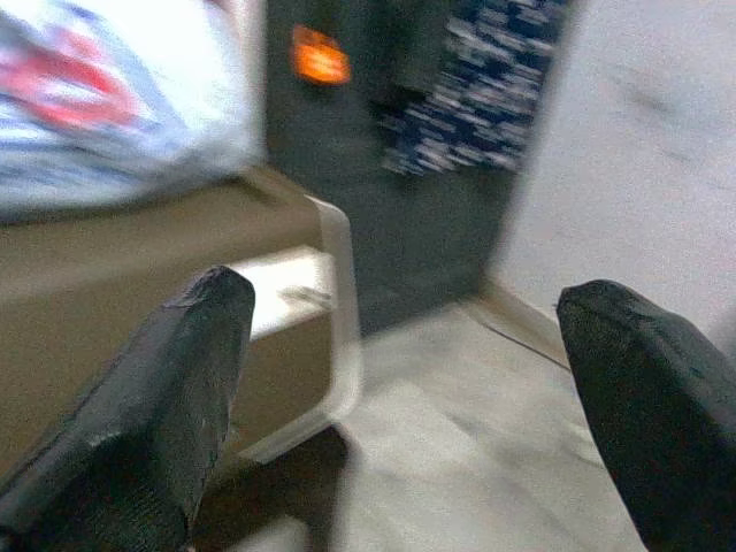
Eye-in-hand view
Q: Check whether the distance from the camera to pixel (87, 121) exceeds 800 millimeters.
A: No.
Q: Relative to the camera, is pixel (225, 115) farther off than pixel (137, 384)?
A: Yes.
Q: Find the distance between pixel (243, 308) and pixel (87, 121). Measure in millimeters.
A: 303 millimeters.
